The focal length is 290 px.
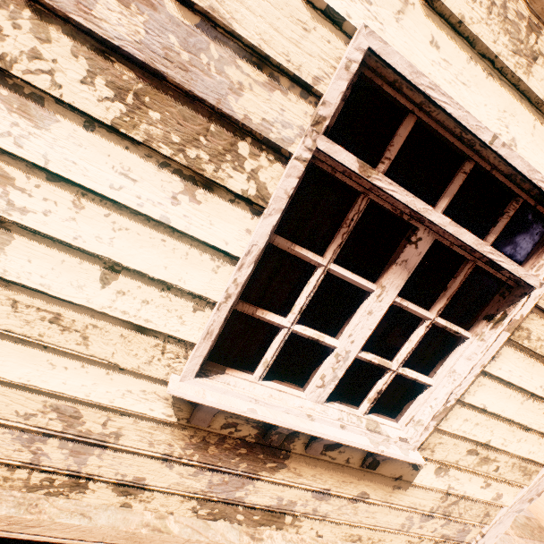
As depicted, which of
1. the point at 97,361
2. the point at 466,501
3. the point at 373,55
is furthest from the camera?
the point at 466,501

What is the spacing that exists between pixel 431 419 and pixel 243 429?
1039mm

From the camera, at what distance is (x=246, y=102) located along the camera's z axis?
961 mm

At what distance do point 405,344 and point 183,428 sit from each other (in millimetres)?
1207

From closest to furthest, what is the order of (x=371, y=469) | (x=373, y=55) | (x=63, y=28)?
(x=63, y=28), (x=373, y=55), (x=371, y=469)

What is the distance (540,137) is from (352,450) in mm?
1745

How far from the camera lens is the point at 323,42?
951mm

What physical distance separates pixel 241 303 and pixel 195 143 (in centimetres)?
66

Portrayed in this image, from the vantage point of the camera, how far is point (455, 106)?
1057 mm

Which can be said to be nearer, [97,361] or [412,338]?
[97,361]

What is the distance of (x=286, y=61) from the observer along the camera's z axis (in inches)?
37.0

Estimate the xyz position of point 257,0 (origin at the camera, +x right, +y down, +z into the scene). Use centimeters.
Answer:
(-5, -83, 88)

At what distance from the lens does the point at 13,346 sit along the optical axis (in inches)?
43.1

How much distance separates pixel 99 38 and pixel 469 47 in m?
1.23

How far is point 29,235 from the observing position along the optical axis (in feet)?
3.23

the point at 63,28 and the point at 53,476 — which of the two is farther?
the point at 53,476

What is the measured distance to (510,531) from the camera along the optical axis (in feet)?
9.70

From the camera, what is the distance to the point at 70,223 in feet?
3.23

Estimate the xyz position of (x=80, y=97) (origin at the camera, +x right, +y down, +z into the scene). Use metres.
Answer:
(-0.59, -0.53, 0.87)

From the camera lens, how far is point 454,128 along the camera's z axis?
1.12 metres

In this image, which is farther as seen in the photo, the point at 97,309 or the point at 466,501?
the point at 466,501

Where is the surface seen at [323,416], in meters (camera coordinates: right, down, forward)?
(0.26, 0.74, 1.46)

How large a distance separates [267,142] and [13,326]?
116 centimetres
